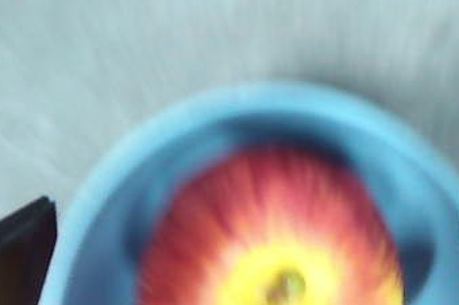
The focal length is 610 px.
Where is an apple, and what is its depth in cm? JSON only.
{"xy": [272, 278], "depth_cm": 15.0}
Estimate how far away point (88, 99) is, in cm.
22.7
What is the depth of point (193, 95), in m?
0.226
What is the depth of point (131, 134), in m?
0.223
